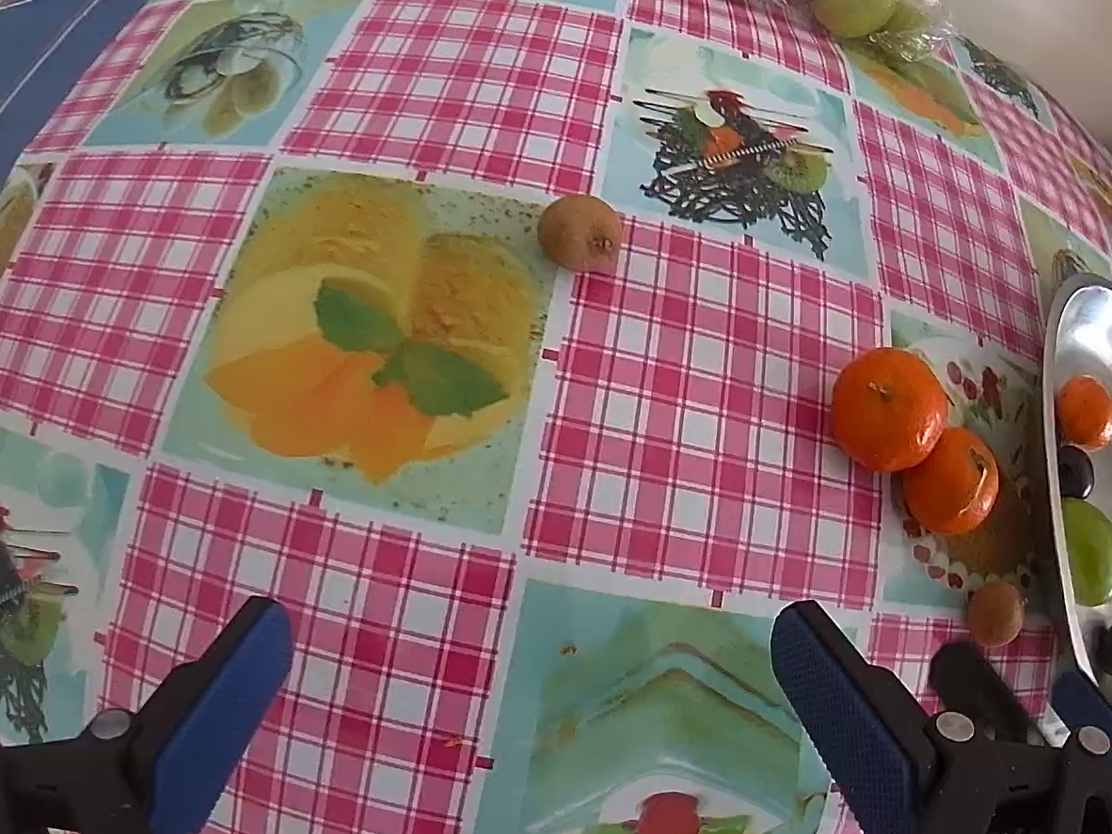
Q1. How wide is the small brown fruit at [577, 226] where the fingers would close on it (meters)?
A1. 0.026 meters wide.

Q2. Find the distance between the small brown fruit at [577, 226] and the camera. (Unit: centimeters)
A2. 16.7 centimeters.

